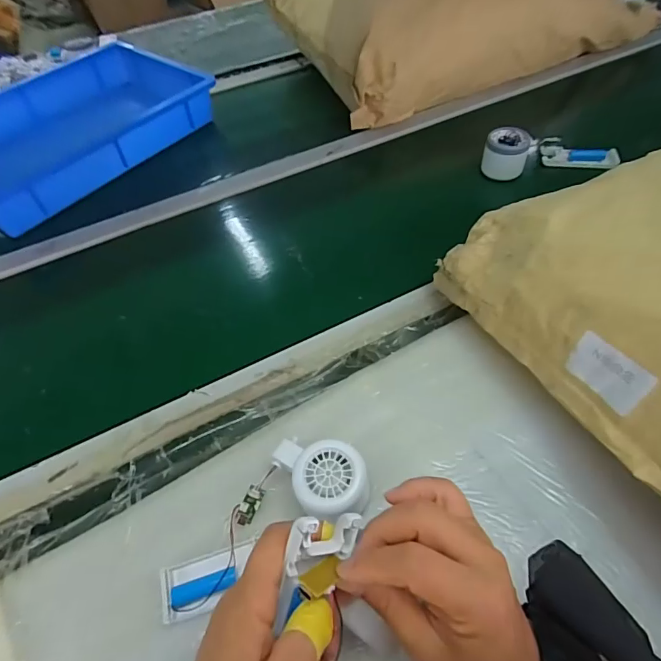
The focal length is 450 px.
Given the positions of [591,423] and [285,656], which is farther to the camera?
[591,423]

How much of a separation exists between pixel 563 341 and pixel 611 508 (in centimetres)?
13.5

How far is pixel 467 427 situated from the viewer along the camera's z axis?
404mm

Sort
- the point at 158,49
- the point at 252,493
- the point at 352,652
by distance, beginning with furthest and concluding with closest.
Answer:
the point at 158,49, the point at 252,493, the point at 352,652

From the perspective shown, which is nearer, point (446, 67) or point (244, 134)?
point (446, 67)

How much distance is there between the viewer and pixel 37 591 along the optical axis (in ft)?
1.141

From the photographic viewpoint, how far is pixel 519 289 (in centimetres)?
39.1

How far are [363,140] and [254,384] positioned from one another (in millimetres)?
474

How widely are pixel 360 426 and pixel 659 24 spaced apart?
0.988 meters

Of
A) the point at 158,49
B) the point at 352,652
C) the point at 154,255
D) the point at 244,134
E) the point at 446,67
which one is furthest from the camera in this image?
the point at 158,49

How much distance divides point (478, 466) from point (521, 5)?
735mm

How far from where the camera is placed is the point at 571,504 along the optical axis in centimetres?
36.0

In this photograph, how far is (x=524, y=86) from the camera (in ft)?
2.655

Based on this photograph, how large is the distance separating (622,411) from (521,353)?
0.310ft

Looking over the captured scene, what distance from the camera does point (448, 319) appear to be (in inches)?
19.27

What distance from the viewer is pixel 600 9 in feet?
2.559

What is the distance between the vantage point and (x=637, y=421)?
32.5 cm

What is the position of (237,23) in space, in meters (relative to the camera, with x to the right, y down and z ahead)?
(-0.235, -0.772, 1.123)

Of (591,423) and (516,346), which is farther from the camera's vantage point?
(516,346)

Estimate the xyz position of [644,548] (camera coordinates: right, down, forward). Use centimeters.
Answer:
(23.7, 16.5, 33.8)

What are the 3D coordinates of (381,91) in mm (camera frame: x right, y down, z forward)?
(78, -366, 684)

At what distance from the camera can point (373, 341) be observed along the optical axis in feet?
1.583

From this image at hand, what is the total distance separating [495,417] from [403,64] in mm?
546
